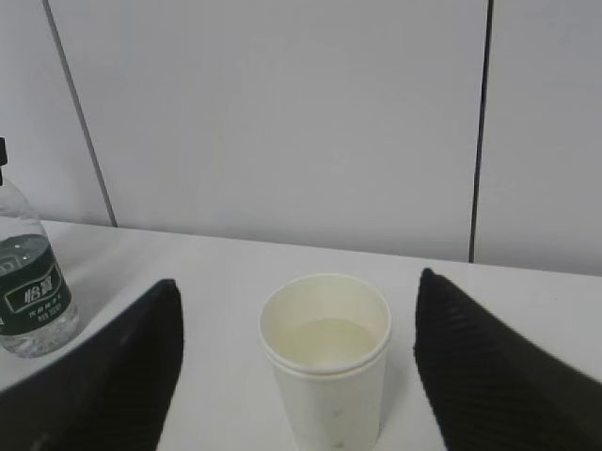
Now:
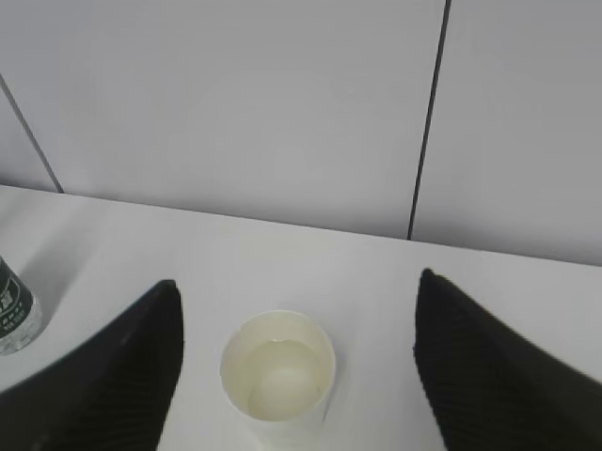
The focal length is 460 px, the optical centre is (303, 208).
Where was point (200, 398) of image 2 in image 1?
[236, 402]
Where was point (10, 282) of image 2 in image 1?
[53, 269]
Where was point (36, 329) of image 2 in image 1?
[69, 332]
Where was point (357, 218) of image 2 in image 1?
[413, 241]
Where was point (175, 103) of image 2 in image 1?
[233, 119]
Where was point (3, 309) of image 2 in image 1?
[41, 294]
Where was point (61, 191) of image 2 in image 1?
[115, 225]
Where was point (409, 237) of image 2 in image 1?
[471, 260]
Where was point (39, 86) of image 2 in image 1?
[112, 113]
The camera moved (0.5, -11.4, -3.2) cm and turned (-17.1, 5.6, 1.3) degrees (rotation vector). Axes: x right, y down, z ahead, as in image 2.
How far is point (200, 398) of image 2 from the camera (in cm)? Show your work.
Match in image 1: (236, 402)
Lens distortion: small
Corrected for the turn = (236, 402) rotated by (17.1, -5.6, -1.3) degrees = (199, 258)
Disparity in y = 258 - 398 = -140 px
Pixels from centre = 258 - 208 = 50 px
Depth = (focal length · move down - pixels from centre · move ahead) / disparity = (460 · (-11.4) - 50 · (-3.2)) / (-140) = (-5244 - (-160)) / (-140) = -5084 / (-140) = 36.3 cm
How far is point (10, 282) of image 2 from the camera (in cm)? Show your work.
Match in image 1: (53, 269)
Lens distortion: small
Corrected for the turn = (53, 269) rotated by (17.1, -5.6, -1.3) degrees = (-10, 137)
Disparity in y = 137 - 282 = -145 px
Pixels from centre = 137 - 208 = -71 px
Depth = (focal length · move down - pixels from centre · move ahead) / disparity = (460 · (-11.4) - (-71) · (-3.2)) / (-145) = (-5244 - 227.2) / (-145) = -5471.2 / (-145) = 37.7 cm
